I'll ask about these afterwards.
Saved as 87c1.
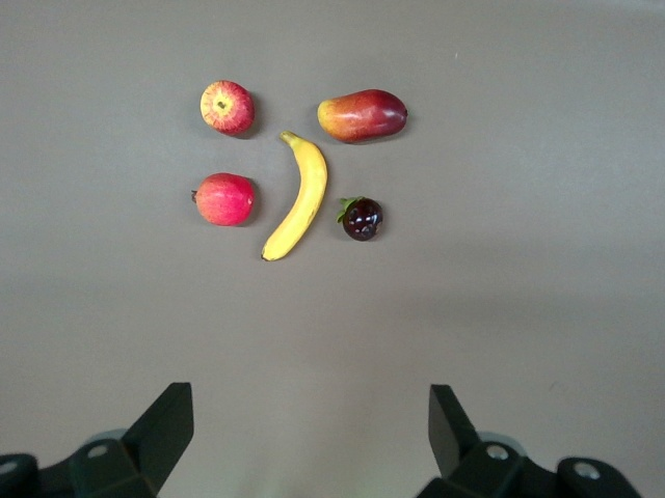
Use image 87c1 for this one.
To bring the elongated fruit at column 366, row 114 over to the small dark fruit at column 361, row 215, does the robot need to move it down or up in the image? down
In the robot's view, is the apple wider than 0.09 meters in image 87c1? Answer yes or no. no
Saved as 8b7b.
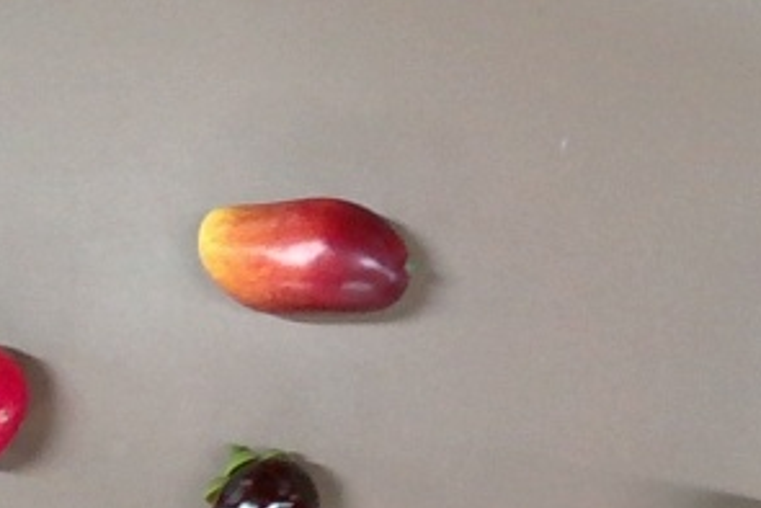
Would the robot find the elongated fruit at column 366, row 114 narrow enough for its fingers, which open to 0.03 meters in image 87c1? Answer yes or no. no
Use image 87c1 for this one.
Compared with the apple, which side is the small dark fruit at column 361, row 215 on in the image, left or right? right
